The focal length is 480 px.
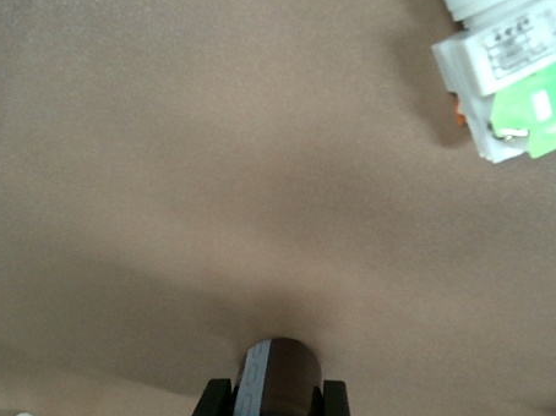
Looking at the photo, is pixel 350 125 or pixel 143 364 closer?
pixel 350 125

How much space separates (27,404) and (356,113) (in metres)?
0.158

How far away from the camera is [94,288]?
6.36 inches

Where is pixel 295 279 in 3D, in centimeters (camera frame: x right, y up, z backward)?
(0.6, -2.4, -15.8)

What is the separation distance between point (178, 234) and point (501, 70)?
10.4cm

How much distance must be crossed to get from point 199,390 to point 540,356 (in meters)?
0.126

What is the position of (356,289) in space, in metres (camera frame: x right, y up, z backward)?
(0.027, -0.028, -0.158)

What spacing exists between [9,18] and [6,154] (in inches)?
1.52

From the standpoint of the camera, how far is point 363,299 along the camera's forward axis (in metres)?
0.159

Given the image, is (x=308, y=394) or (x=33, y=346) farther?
(x=33, y=346)

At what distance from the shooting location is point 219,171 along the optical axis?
0.149 meters

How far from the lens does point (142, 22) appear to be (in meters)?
0.139

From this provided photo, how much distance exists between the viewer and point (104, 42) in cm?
14.1

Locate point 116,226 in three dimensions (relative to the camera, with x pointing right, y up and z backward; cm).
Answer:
(-5.2, -0.6, -15.5)

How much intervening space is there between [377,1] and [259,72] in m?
0.038

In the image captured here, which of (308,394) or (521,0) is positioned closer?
(521,0)

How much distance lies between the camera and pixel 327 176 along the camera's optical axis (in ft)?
0.487

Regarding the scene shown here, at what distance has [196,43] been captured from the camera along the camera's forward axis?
0.140 meters

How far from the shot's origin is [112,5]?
0.452 ft

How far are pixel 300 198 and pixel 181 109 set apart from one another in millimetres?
44

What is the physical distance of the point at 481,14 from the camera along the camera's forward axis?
11.3 centimetres

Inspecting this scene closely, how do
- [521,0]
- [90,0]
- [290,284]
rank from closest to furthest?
[521,0] → [90,0] → [290,284]

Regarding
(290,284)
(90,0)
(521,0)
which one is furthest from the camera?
(290,284)
